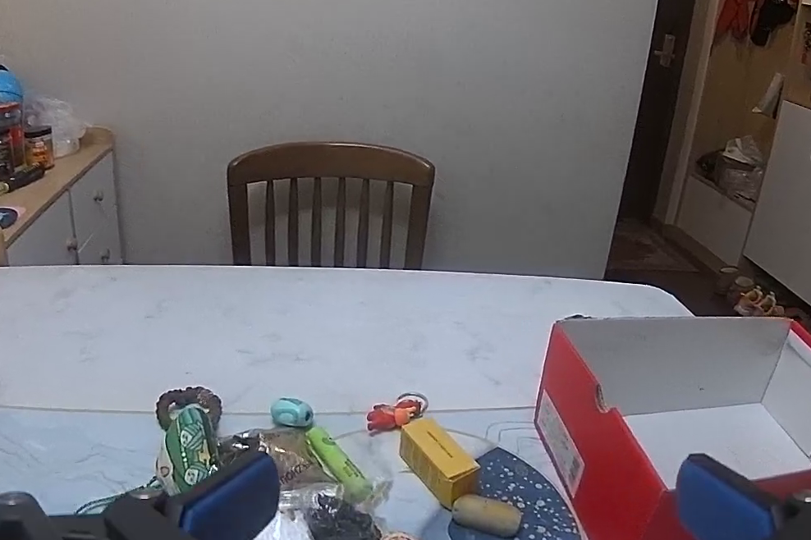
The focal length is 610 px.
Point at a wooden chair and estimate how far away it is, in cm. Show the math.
Pixel: (332, 208)
Endpoints: (228, 202), (430, 207)
Span in pixels = sqrt((430 - 228)^2 + (207 - 202)^2) = 202 px
Physical span: about 44.2 cm
Depth = focal length * physical span / span in pixels = 610 * 44.2 / 202 = 133.5 cm
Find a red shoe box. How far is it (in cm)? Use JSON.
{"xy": [607, 454], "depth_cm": 42.0}
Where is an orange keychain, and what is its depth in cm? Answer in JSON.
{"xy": [395, 413], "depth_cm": 53.2}
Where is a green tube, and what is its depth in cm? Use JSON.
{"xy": [337, 462], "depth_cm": 46.7}
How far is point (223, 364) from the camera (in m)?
0.58
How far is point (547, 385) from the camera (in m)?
0.54
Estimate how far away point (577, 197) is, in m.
1.58
